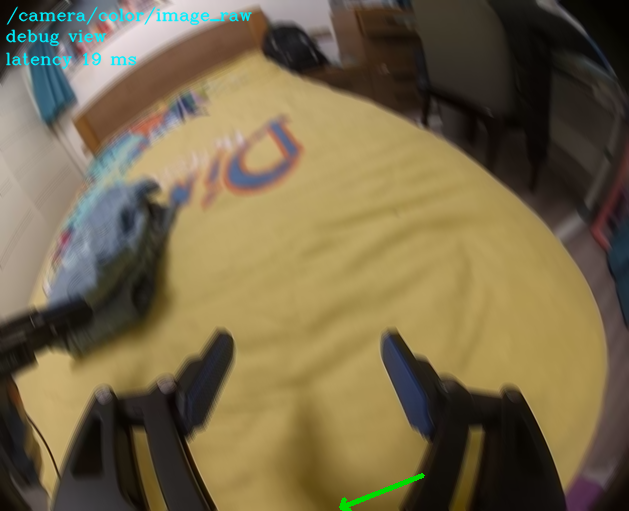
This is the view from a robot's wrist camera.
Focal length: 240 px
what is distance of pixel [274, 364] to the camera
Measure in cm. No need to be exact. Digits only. 17
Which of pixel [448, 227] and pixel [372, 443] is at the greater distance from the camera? pixel [448, 227]
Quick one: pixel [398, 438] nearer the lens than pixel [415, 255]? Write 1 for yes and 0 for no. 1
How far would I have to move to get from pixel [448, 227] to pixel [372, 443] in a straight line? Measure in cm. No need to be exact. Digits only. 19
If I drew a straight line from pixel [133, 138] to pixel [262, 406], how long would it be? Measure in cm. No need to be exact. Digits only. 148
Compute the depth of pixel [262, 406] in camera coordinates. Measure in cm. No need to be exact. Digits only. 16
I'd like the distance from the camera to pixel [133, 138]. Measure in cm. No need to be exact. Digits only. 93
